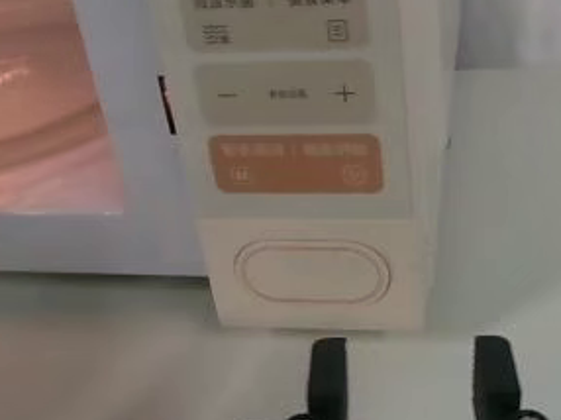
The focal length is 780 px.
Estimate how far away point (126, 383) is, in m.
0.293
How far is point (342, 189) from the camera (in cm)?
26.2
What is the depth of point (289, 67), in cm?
24.3
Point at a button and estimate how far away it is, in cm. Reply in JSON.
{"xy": [285, 269], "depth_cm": 28.1}
